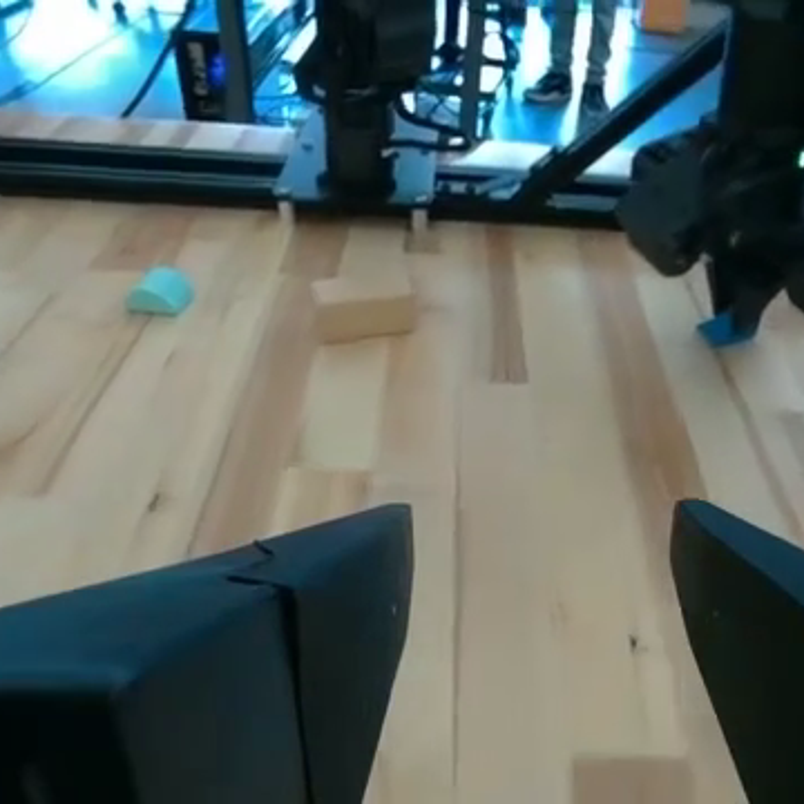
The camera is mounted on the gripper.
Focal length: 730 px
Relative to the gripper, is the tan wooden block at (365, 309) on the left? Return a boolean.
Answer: True
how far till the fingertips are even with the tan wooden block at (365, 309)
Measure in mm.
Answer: 357
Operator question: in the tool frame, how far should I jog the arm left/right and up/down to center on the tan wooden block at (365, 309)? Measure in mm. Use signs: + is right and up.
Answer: -81, -42
